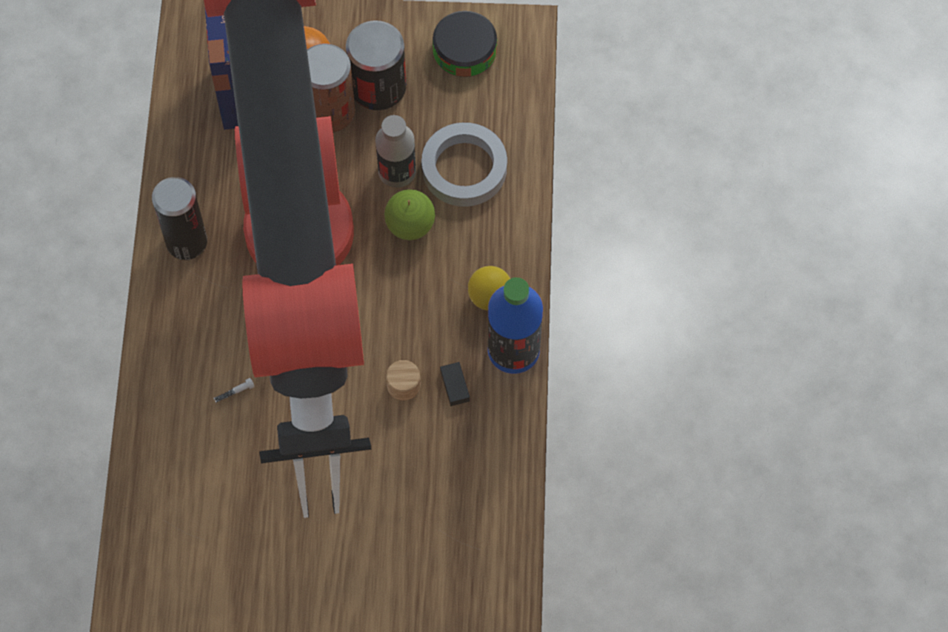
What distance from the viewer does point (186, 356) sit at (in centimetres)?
263.0

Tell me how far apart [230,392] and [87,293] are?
925 millimetres

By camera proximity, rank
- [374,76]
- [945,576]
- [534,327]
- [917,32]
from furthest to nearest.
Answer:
[917,32]
[945,576]
[374,76]
[534,327]

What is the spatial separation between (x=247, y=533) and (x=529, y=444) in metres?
0.358

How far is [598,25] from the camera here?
12.006 feet

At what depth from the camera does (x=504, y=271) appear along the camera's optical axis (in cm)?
263.1

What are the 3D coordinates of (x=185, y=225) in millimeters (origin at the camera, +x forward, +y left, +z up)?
(2593, 354, 111)

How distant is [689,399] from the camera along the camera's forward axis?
337.9 cm

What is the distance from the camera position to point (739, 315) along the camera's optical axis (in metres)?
3.438

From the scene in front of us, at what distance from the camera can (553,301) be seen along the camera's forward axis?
135.75 inches

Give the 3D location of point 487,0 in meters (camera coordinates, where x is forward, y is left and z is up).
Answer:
(3.680, -0.024, 0.550)

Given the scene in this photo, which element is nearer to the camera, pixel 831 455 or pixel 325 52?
pixel 325 52

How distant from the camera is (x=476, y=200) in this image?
2.705m

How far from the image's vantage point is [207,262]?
2.682 metres

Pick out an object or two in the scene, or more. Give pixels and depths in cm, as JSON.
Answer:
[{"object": "bottle", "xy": [395, 152], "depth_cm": 264.4}, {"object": "can", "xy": [180, 218], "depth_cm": 257.3}]

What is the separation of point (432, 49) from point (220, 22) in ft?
1.024

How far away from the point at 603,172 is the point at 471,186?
876 millimetres

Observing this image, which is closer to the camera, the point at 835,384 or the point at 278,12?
the point at 278,12
